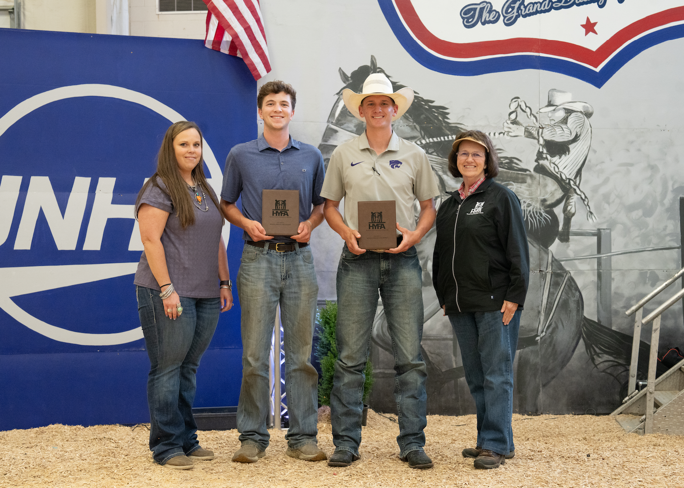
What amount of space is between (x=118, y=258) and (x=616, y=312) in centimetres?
447

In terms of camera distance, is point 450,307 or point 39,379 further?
point 39,379

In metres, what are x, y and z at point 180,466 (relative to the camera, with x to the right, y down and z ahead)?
(-0.88, 1.22, 3.10)

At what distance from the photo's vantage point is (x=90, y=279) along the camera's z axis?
177 inches

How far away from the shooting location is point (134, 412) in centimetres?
457

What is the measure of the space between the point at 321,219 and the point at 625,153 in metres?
3.43

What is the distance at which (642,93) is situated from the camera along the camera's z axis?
5332 millimetres

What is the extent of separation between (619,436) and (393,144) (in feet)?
9.53

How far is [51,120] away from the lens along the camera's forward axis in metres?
4.48

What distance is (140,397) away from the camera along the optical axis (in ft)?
15.0

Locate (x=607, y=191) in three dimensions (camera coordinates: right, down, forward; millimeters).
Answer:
(2489, -496, 5316)

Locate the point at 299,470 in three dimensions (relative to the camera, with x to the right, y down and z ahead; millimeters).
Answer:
(-228, 1221, 3049)

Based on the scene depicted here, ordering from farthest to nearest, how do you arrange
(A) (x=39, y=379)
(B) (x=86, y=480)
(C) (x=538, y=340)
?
(C) (x=538, y=340) → (A) (x=39, y=379) → (B) (x=86, y=480)

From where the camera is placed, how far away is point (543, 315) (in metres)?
5.27

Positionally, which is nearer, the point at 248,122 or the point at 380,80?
the point at 380,80

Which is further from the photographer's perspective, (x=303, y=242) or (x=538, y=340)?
(x=538, y=340)

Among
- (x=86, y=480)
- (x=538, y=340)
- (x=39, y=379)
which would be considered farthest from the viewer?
(x=538, y=340)

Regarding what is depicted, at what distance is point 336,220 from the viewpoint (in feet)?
10.7

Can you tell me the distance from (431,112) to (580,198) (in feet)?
5.30

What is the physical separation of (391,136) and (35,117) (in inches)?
117

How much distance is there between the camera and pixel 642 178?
17.5ft

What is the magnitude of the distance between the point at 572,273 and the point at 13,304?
15.7 feet

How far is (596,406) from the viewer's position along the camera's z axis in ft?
17.5
